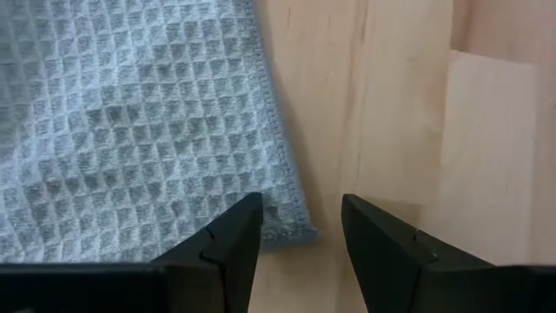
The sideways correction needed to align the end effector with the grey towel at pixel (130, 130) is 65 millimetres left.
